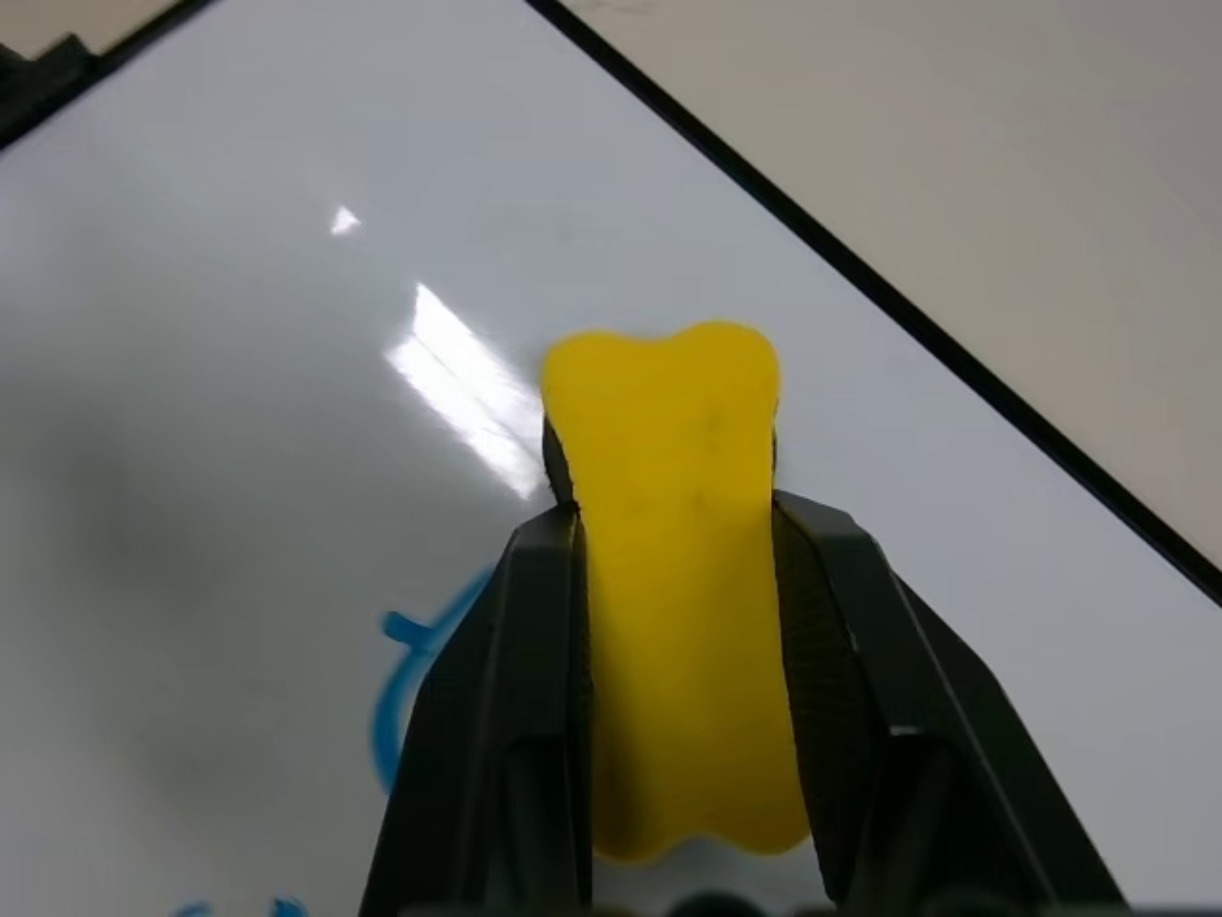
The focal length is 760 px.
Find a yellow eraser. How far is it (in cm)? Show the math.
Position in the image: (663, 421)
Opposite edges: (658, 340), (690, 835)
Apparent span = sqrt((690 - 658)**2 + (835 - 340)**2) = 496 px
Real span ~ 6.1 cm
Depth = focal length * real span / apparent span = 760 * 6.1 / 496 = 9.3 cm
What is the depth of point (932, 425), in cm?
12.2
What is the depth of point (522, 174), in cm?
12.9
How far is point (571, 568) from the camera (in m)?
0.080
